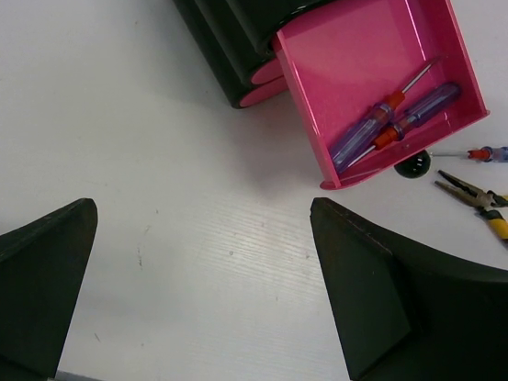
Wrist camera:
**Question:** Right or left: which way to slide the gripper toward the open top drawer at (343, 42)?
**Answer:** right

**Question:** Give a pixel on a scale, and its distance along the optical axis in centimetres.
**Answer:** Scale not found.

